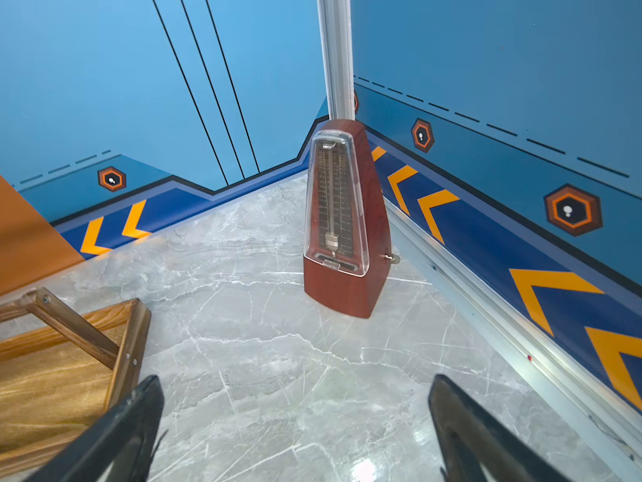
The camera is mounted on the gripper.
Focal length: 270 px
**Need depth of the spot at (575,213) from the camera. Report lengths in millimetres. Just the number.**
253

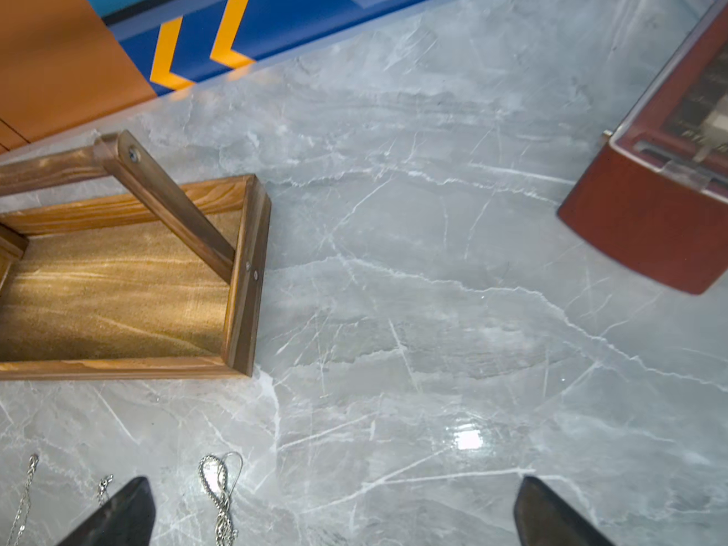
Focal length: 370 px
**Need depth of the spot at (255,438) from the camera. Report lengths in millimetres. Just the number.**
249

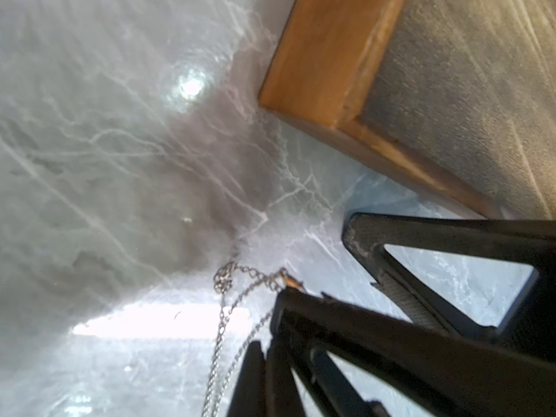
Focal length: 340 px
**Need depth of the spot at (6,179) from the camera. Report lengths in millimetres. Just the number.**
77

